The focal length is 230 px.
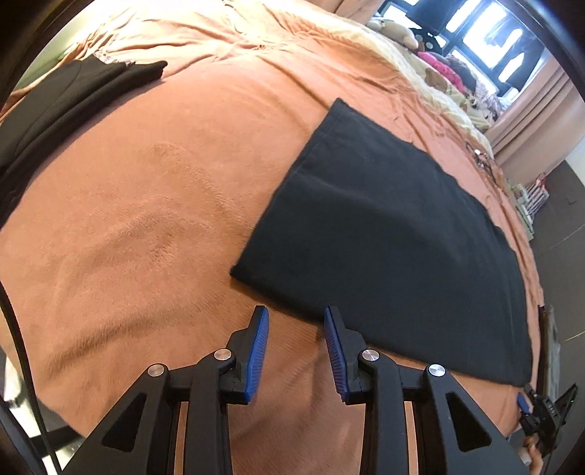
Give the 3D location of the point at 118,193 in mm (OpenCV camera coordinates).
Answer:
(-119, -41, 115)

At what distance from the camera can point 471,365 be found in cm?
16.6

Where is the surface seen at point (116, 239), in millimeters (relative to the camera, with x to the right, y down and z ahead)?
(-105, -8, 103)

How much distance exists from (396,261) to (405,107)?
1.871ft

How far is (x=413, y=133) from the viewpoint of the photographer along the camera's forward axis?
0.39 meters

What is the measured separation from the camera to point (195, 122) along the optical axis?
169 mm

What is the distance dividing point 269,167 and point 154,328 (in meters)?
0.14

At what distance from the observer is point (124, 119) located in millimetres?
142

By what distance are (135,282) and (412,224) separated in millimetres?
238

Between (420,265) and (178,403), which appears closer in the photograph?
(178,403)

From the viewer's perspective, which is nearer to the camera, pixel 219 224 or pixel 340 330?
pixel 340 330

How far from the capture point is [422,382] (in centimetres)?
6.3

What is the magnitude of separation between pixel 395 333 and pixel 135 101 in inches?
13.24

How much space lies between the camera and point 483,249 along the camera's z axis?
0.897 ft

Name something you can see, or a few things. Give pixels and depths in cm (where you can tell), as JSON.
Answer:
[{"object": "bright window", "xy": [483, 31]}, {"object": "pale yellow sheet", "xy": [395, 48]}, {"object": "orange-brown plush blanket", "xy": [153, 204], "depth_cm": 12.1}]

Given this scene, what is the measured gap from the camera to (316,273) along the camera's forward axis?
142 millimetres

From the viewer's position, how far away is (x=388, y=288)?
0.524ft

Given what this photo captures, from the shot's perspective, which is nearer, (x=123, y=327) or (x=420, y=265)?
(x=123, y=327)
